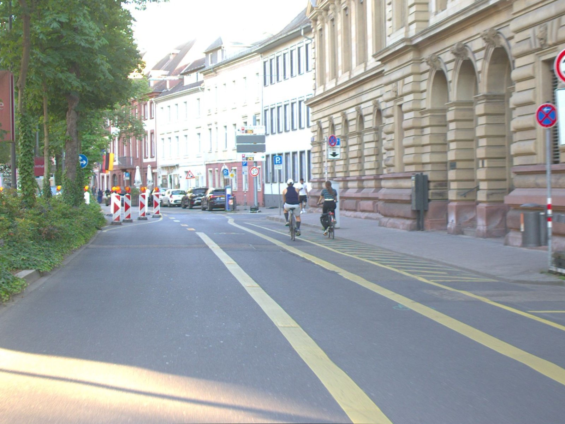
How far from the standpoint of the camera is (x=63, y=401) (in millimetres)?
8460

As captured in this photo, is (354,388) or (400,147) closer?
(354,388)

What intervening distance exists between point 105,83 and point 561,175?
16.1 meters

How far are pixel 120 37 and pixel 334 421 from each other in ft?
97.4

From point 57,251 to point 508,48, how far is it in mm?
13322

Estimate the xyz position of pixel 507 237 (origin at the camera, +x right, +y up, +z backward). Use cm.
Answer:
(553, -61, -2971)

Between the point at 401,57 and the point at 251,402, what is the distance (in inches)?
1263

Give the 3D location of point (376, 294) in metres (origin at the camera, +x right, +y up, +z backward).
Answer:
(1.30, -1.13, -16.83)

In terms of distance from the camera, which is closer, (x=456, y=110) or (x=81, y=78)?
(x=81, y=78)

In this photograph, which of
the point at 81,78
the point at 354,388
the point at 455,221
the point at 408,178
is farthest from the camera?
the point at 408,178

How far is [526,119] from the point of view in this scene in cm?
2693

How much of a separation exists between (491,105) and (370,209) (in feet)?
63.0

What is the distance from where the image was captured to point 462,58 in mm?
33085

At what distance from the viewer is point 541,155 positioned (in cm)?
2611

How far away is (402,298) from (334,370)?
6.40 metres

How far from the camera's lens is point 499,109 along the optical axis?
30096 millimetres

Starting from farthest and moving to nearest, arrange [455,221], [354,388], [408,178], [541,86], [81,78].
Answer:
1. [408,178]
2. [455,221]
3. [81,78]
4. [541,86]
5. [354,388]

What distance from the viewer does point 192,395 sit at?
8.70 metres

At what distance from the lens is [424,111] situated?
3673 cm

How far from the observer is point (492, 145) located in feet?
100

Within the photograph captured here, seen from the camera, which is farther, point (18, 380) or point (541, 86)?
point (541, 86)

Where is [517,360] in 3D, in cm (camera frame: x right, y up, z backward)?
(205, -129, -1059)

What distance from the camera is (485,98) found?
108 feet
